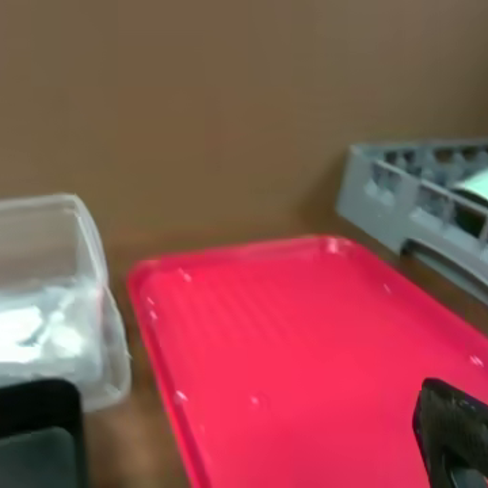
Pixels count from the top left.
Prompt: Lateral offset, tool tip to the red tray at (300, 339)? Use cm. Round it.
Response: 9 cm to the right.

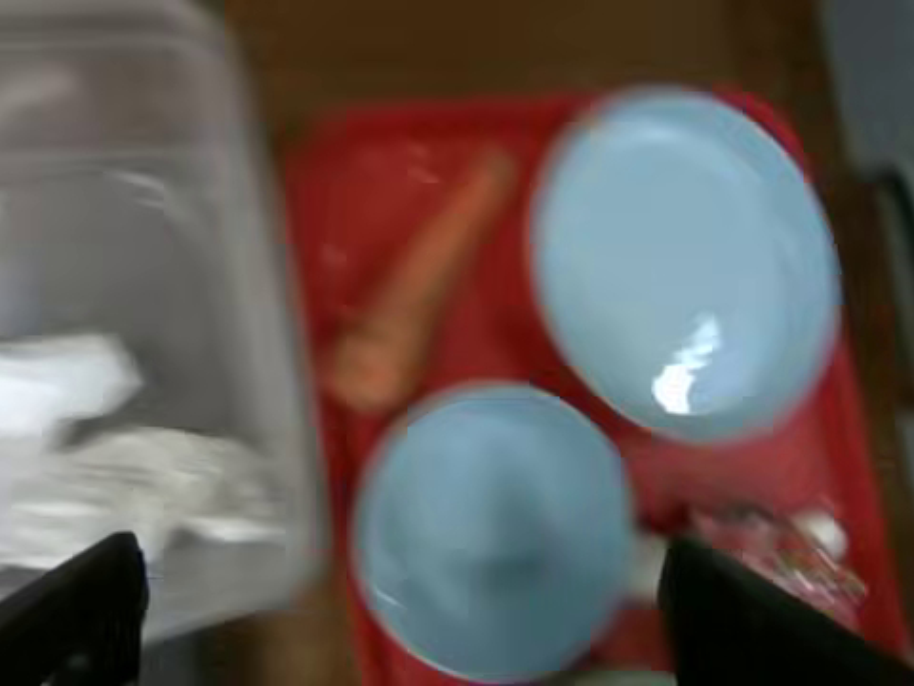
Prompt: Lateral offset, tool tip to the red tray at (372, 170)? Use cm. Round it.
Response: 2 cm to the left.

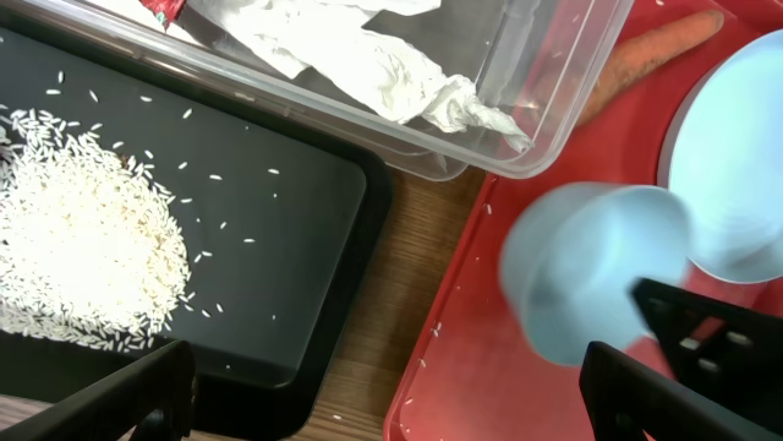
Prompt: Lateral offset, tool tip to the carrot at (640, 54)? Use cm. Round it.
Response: 15 cm to the right.

